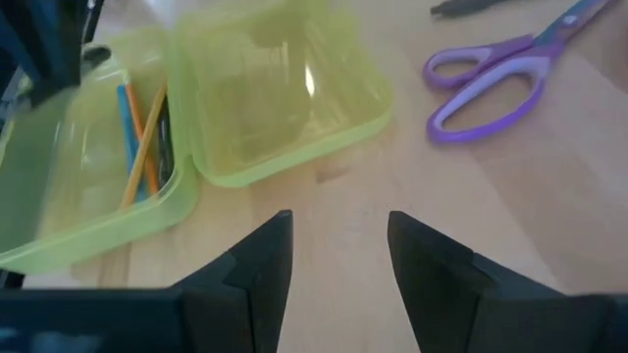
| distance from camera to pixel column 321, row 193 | 20.6 cm |
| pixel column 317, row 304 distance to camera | 17.1 cm |
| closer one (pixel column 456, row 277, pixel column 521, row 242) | pixel column 456, row 277 |
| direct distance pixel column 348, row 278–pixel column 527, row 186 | 11.1 cm |
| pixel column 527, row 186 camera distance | 17.3 cm |
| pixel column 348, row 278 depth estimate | 17.4 cm |
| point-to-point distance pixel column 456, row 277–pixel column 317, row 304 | 12.1 cm |
